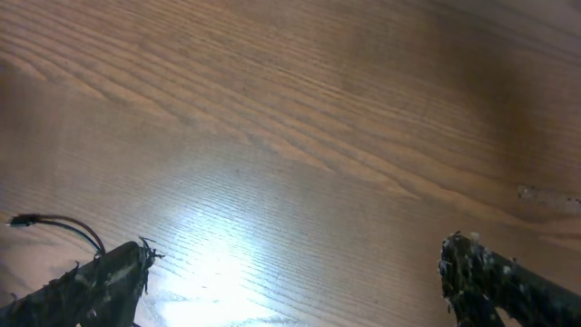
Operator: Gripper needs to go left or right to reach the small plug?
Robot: left
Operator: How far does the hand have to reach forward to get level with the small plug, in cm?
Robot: around 21.2 cm
